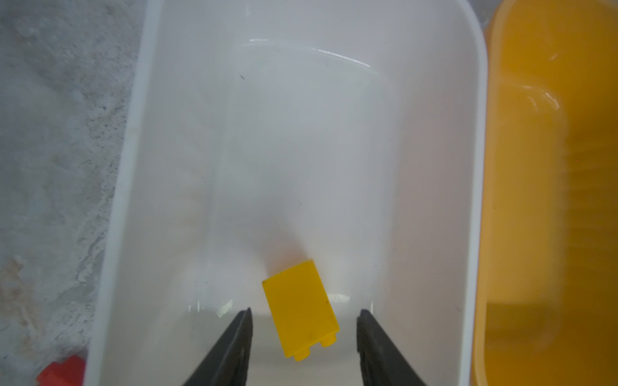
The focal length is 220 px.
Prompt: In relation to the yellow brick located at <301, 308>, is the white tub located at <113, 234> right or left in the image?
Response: Left.

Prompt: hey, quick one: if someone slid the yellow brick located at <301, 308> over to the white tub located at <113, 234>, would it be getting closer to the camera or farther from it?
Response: Closer.

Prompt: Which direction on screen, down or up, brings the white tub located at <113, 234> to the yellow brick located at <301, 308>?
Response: Down.

